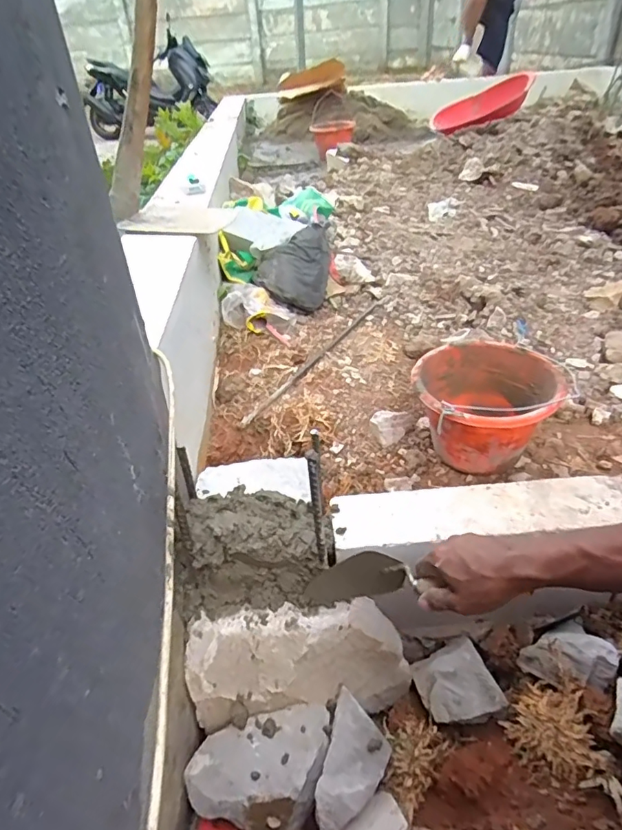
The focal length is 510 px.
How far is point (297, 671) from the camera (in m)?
0.65
